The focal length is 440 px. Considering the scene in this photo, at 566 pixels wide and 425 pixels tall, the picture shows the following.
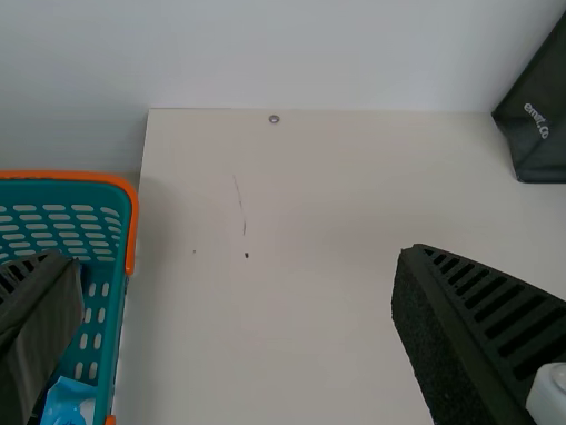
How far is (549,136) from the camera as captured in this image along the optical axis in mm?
540

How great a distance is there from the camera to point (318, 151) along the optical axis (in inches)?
22.45

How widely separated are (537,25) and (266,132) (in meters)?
0.352

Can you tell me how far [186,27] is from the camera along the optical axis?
49.0cm

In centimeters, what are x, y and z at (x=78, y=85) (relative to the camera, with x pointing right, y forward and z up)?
(-26.0, 54.1, 16.1)

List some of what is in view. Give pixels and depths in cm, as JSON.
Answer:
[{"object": "basket", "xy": [120, 294], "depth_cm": 38.8}]

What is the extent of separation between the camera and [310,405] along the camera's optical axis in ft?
1.341

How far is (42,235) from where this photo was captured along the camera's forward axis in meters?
0.539

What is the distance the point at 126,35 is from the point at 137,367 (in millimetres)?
364

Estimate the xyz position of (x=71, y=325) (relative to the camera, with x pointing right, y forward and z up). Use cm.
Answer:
(-5.4, 10.7, -2.9)

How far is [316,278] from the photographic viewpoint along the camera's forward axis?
47.7cm

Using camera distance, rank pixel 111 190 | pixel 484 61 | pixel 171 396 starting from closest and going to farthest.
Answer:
1. pixel 171 396
2. pixel 111 190
3. pixel 484 61

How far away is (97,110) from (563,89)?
0.581 m

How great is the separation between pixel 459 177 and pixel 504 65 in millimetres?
158

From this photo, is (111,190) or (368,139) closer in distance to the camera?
(111,190)

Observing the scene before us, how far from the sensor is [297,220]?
1.684 feet

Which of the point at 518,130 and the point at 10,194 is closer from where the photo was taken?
the point at 10,194

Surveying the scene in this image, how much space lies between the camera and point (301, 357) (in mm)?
431
